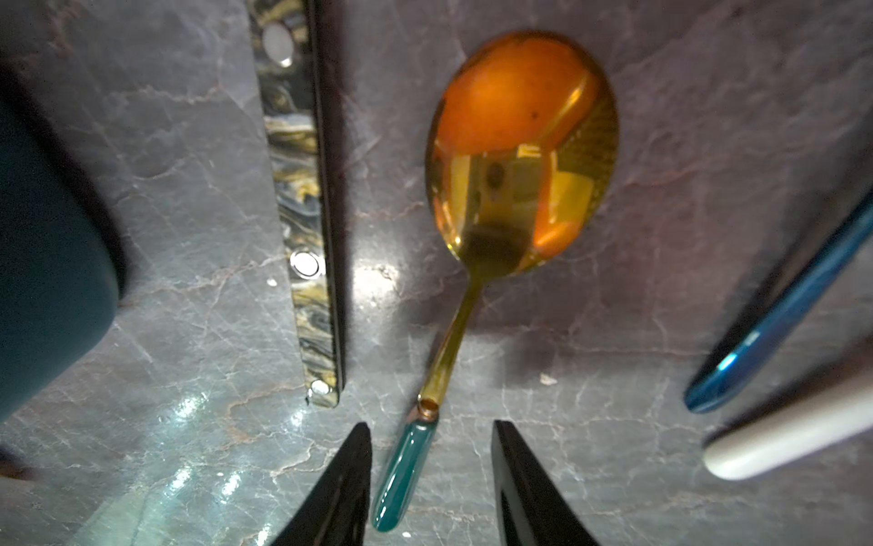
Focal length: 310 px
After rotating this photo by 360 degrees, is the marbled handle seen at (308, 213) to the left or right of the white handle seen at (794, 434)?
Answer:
Left.
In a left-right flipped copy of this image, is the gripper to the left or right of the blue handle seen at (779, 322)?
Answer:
Right.
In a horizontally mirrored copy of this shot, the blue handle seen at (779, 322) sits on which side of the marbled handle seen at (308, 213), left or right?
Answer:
Left.
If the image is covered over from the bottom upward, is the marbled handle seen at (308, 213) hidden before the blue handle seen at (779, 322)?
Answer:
No.
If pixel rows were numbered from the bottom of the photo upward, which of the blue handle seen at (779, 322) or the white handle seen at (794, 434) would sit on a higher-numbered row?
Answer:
The blue handle.
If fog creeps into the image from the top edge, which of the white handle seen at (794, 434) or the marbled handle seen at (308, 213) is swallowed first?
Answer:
The marbled handle.
